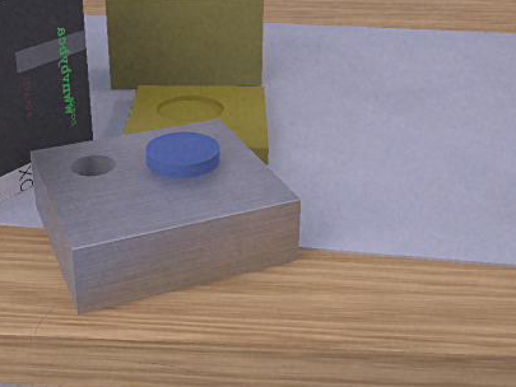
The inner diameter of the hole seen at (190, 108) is 4.0 cm.
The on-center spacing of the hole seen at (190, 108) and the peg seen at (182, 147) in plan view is 10.5 cm.
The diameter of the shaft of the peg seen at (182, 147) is 3.4 cm.
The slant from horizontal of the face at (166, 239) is 90°.
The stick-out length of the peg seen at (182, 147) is 0.6 cm.
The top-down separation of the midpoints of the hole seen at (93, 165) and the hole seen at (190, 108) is 11.7 cm.
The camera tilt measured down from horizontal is 30°.
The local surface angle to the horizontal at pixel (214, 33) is 90°.
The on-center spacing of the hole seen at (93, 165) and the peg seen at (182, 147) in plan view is 4.1 cm.
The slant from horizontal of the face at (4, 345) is 90°.
